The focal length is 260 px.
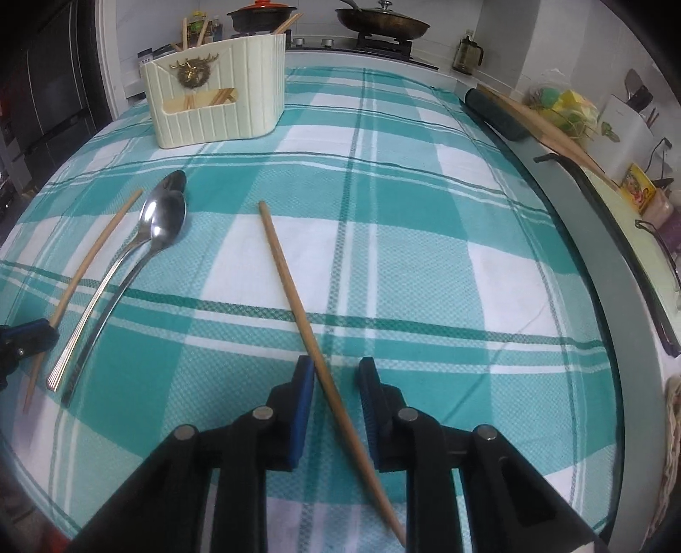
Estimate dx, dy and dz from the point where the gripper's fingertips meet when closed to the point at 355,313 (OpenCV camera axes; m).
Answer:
(0.009, -0.026, 0.013)

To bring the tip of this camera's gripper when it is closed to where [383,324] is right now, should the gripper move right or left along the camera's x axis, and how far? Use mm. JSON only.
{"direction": "right", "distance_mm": 25}

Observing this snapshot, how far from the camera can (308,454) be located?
10.2 cm

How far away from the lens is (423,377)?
0.412ft

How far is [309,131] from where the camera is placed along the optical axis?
10.12 inches

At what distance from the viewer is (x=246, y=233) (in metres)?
0.167

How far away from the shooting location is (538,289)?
0.164 meters

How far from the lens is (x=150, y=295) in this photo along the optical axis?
0.135m

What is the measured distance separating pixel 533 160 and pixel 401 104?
0.248m

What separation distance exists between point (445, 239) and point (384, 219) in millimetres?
48

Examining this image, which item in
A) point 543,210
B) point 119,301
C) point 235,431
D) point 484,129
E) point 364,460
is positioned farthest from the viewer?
point 484,129

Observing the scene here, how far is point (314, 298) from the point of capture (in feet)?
0.477

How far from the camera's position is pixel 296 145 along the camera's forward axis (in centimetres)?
23.6

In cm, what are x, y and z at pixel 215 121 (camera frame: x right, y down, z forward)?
(-13.2, -18.8, 21.7)

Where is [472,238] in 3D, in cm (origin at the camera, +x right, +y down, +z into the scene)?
(10.8, -4.5, 18.5)

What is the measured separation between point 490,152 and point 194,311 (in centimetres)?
41.3

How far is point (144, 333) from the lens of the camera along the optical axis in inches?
4.79

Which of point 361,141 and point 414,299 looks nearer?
point 414,299

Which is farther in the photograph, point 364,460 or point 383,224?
point 383,224

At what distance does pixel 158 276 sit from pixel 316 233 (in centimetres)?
11.0

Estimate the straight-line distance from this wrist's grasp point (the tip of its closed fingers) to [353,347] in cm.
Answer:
1.2

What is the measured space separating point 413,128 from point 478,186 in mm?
135

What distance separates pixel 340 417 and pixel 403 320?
0.063m

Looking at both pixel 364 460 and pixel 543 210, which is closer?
pixel 364 460

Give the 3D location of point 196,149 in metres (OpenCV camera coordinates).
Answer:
(-0.155, -0.161, 0.229)

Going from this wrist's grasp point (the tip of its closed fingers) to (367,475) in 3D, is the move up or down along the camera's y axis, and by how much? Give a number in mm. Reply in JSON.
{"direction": "down", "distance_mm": 46}

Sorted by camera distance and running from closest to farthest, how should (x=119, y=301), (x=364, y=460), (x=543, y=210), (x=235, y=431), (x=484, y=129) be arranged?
1. (x=235, y=431)
2. (x=364, y=460)
3. (x=119, y=301)
4. (x=543, y=210)
5. (x=484, y=129)
